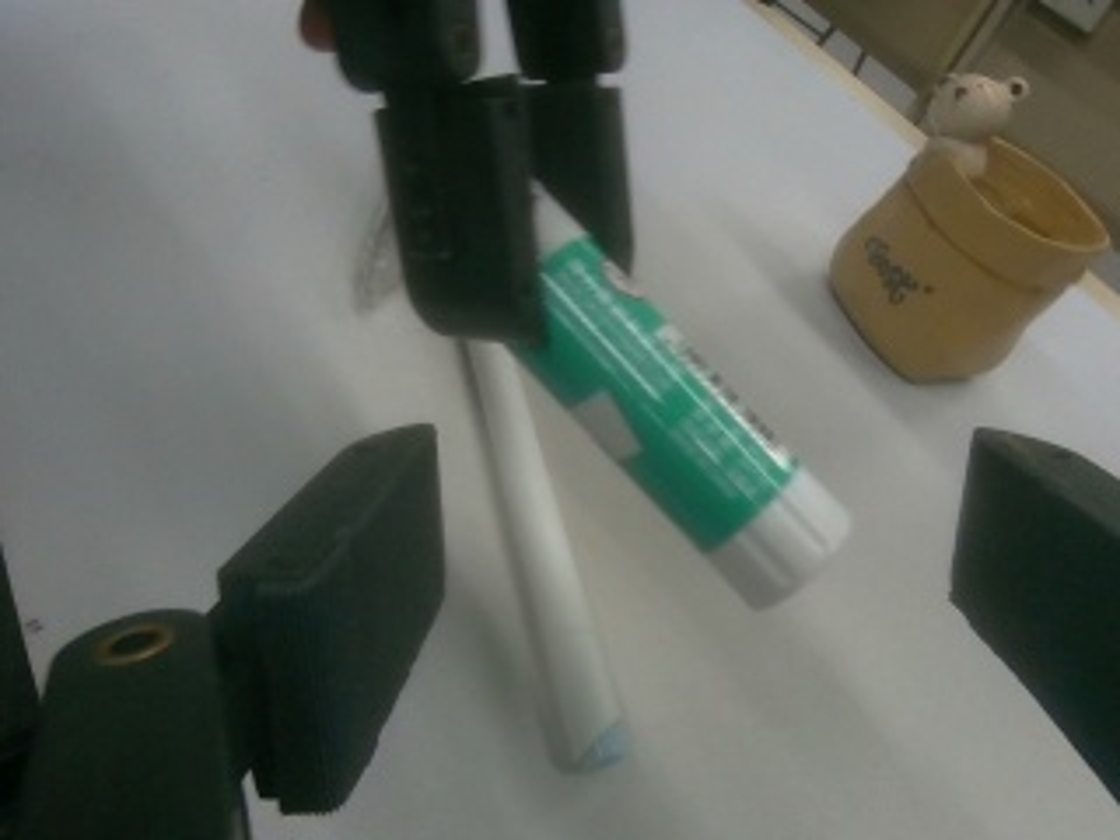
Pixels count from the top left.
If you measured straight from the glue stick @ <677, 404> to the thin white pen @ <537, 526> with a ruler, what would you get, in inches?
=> 3.2
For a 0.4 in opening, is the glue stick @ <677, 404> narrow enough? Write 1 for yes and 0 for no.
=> 0
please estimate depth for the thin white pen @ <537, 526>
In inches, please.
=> 7.8
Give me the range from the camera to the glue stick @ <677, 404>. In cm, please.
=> 13.0
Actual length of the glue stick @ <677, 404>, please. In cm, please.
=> 6.6
